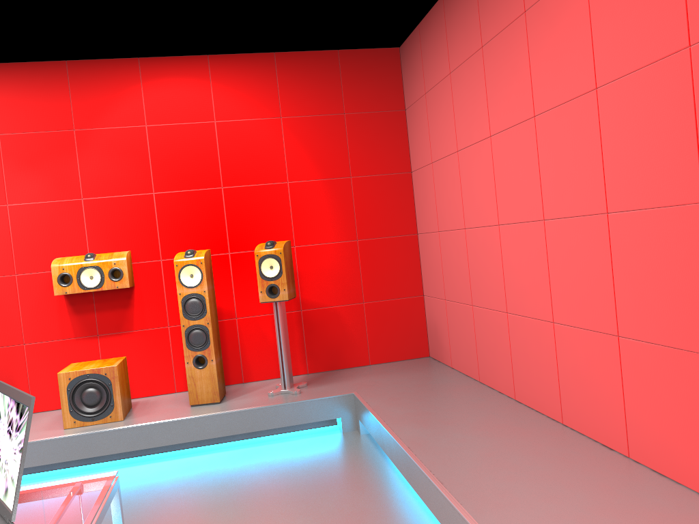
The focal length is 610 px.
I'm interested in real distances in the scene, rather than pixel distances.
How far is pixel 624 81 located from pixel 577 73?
318 millimetres

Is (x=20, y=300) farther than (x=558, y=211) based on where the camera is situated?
Yes

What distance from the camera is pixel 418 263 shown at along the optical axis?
16.0 feet

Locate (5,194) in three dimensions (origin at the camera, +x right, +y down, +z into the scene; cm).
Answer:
(-244, -48, 429)

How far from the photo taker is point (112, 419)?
3862mm

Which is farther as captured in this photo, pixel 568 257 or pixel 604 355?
pixel 568 257

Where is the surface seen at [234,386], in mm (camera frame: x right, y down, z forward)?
(-865, 937, 4552)

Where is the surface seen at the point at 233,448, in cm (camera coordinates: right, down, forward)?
(-74, 120, 388)

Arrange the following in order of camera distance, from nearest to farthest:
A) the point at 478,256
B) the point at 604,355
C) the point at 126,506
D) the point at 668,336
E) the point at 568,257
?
1. the point at 668,336
2. the point at 604,355
3. the point at 568,257
4. the point at 126,506
5. the point at 478,256

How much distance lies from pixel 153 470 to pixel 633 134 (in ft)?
10.3

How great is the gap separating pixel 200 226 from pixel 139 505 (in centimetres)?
209

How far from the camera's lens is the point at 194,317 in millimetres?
4033

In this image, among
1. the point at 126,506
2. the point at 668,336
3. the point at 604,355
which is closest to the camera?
the point at 668,336

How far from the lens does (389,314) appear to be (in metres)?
4.84

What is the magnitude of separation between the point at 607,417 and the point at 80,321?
356cm

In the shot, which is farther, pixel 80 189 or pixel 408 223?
pixel 408 223

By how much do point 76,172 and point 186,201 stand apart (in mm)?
797

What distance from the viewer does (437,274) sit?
451 centimetres

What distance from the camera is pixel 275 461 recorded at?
3.56 meters

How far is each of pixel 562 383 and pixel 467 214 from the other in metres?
1.31

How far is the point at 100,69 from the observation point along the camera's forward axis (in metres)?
4.40

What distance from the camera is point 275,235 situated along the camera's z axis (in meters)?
4.66

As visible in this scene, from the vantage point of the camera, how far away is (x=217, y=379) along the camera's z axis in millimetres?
4053
